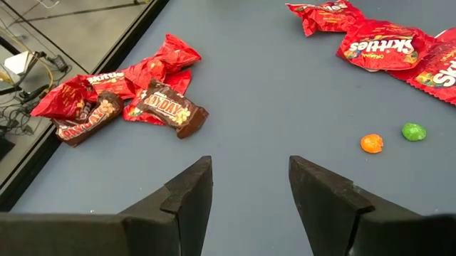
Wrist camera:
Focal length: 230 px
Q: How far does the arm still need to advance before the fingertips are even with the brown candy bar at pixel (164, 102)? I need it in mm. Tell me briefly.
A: 150 mm along the approach axis.
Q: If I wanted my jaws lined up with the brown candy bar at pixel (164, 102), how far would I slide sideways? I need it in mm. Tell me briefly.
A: Probably 82 mm left.
